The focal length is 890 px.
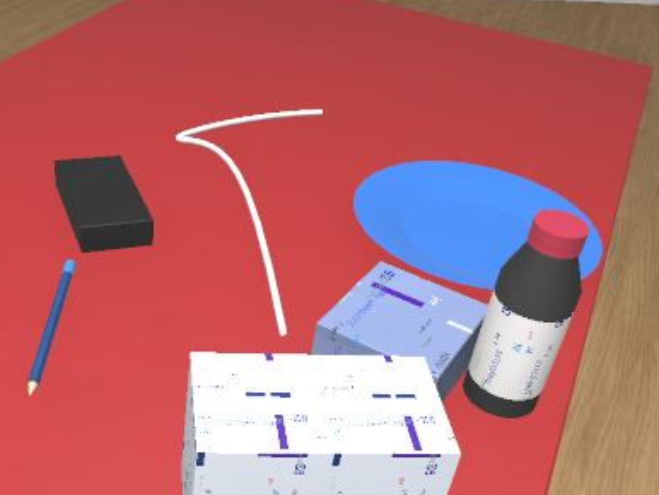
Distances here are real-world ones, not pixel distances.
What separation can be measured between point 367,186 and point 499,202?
0.116m

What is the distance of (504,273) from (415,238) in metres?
0.192

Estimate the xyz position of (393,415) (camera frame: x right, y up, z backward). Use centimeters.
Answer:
(3.0, -7.8, -41.4)

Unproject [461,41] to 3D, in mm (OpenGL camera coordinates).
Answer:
(156, 243, -1121)

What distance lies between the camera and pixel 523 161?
2.833ft

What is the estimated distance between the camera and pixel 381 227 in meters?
0.697

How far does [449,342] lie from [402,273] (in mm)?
71

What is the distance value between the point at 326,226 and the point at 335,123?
0.192 meters

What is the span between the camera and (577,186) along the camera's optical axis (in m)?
0.834

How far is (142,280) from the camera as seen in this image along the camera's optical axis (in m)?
0.614

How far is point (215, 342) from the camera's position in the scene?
0.569 metres

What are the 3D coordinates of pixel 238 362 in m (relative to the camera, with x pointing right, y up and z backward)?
(-0.044, -0.056, -0.428)

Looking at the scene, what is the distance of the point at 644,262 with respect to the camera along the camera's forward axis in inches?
80.24

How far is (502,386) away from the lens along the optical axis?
1.771 feet

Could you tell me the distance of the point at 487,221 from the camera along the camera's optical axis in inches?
29.48

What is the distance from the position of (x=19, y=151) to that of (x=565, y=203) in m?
0.456

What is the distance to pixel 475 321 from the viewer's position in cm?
55.8
